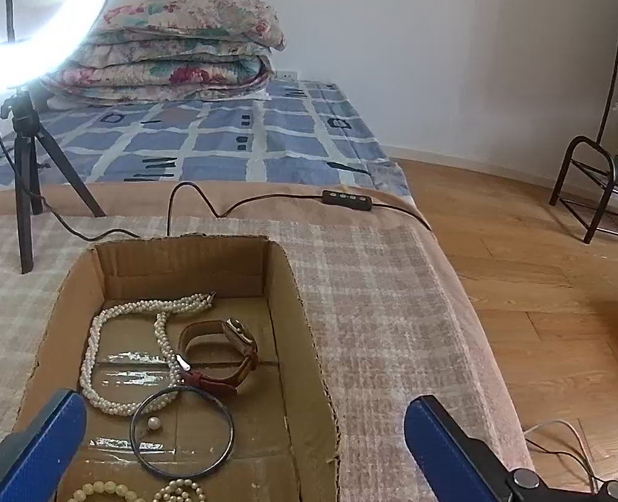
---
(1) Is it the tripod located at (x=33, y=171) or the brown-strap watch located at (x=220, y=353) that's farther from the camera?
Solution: The tripod.
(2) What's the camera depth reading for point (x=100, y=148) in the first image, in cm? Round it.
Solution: 68 centimeters.
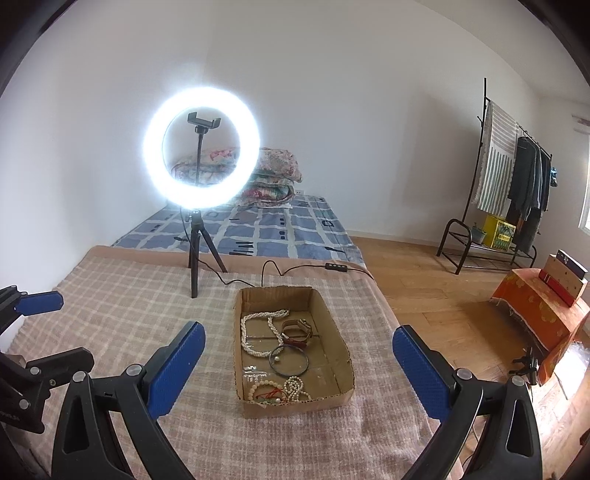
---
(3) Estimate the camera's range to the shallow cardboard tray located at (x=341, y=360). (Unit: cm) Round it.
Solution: 35 centimeters.
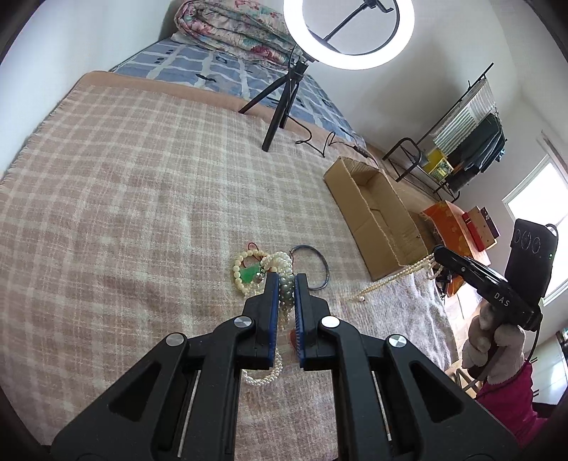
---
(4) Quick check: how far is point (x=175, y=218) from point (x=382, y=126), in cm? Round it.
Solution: 226 centimeters.
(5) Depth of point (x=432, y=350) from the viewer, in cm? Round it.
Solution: 34 centimeters.
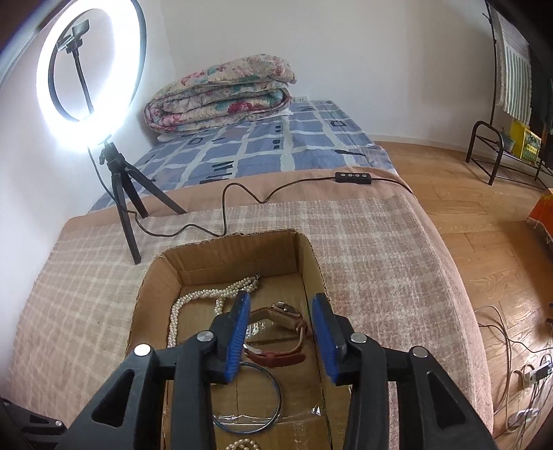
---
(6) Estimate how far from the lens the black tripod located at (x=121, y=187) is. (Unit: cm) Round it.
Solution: 27 centimeters.
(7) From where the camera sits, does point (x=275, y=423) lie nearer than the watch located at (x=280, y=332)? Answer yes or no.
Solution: Yes.
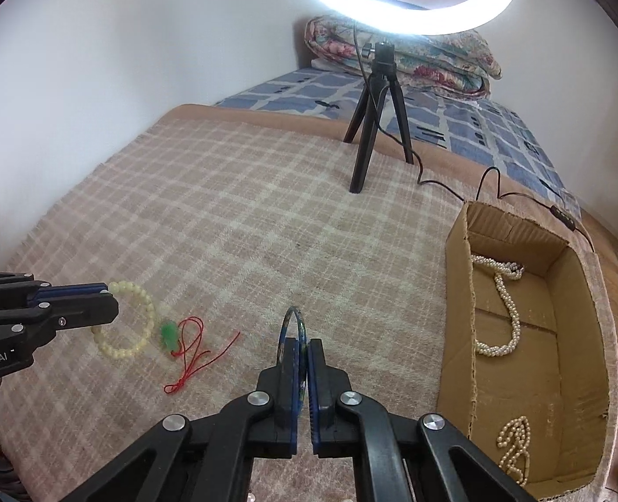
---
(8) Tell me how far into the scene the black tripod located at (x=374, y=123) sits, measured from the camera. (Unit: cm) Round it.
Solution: 31 centimeters.
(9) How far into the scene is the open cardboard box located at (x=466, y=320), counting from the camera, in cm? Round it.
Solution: 16 centimeters.
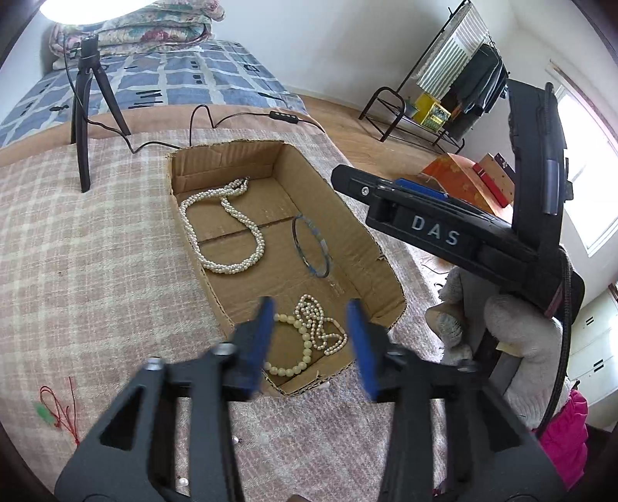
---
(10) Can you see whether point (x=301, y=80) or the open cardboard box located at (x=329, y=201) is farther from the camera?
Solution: Point (x=301, y=80).
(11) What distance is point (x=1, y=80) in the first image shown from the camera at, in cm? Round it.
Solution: 28 centimeters.
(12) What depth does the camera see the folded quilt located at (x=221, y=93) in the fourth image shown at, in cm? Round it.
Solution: 77 centimeters.
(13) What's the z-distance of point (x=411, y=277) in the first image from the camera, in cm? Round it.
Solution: 40 centimeters.
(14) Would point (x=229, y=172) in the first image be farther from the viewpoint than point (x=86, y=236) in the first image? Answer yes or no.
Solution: Yes.
